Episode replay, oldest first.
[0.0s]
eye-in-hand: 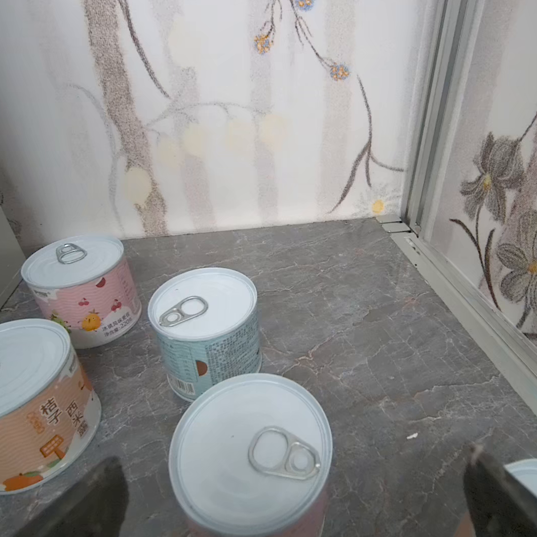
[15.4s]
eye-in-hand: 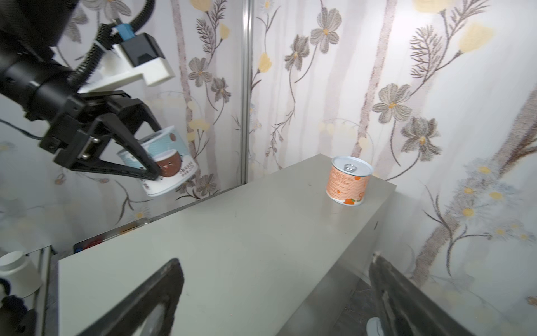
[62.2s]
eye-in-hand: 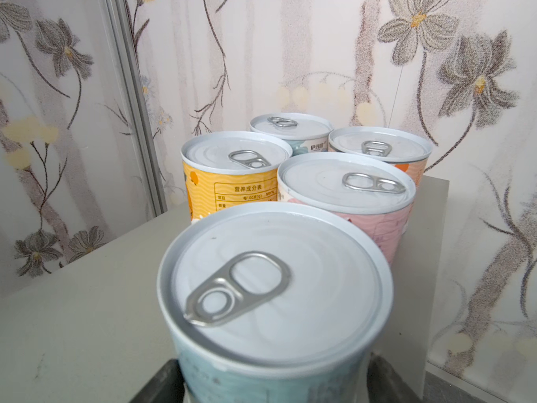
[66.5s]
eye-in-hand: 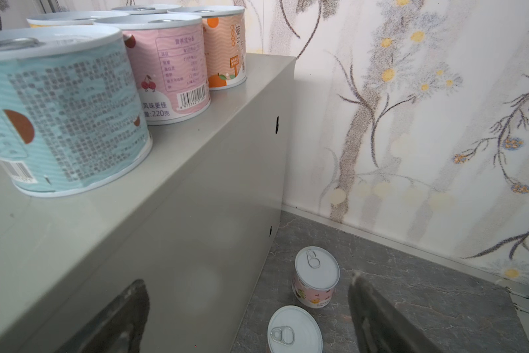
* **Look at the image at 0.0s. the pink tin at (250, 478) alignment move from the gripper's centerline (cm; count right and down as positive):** (-2, 5)
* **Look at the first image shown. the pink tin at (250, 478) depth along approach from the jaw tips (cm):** 4
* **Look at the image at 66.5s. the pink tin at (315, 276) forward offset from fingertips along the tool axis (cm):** 20
